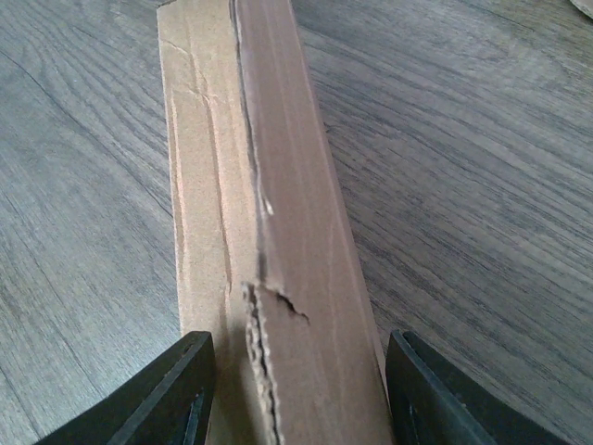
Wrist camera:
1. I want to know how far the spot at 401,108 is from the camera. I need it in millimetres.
213 mm
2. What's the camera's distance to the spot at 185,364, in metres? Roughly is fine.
0.08 m
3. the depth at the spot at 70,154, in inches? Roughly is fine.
10 in
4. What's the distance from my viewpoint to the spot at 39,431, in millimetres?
200 mm
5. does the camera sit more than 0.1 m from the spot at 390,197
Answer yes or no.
yes
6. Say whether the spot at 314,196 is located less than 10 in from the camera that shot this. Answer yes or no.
yes
